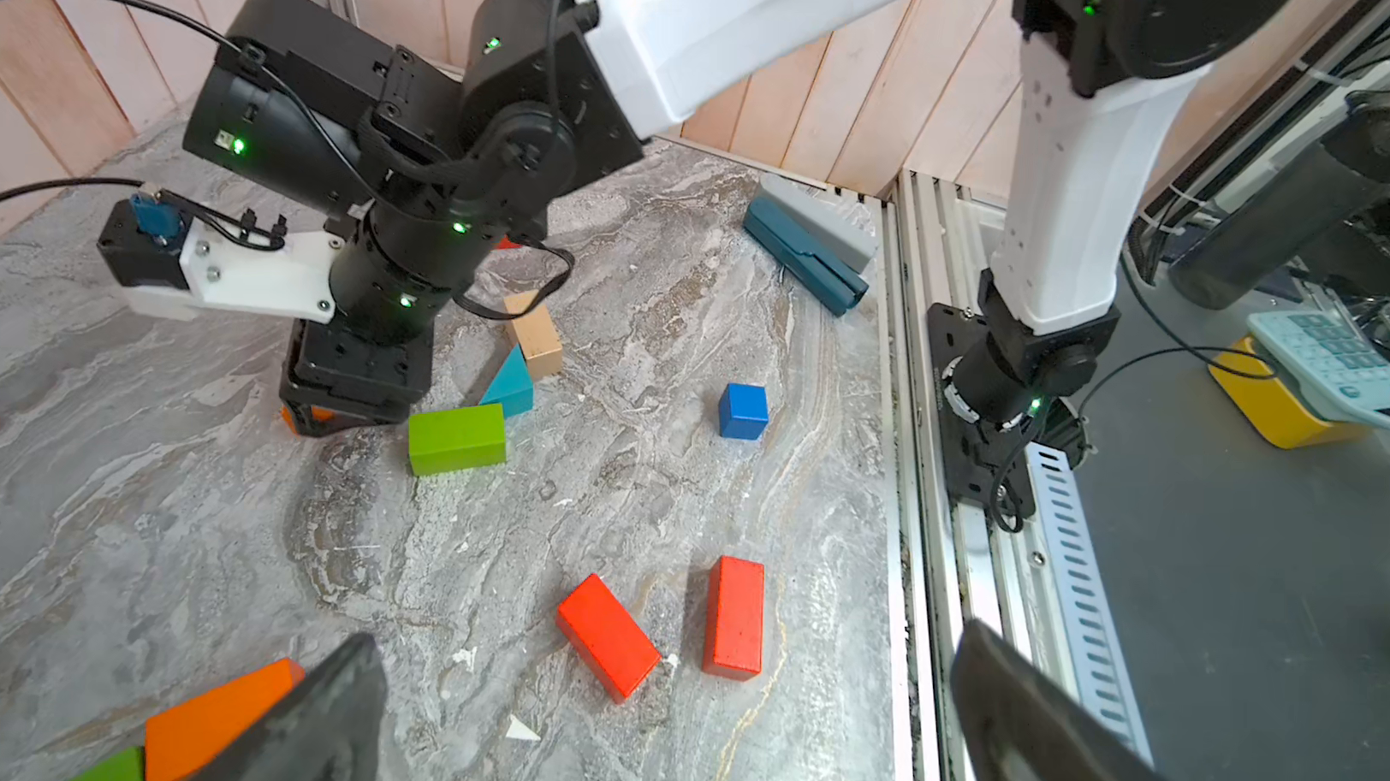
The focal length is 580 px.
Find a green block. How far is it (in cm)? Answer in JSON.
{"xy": [456, 437], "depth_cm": 37.4}
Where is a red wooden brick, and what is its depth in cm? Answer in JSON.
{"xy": [610, 641], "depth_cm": 32.5}
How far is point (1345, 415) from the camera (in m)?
0.516
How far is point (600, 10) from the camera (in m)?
0.204
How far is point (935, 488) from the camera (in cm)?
45.7
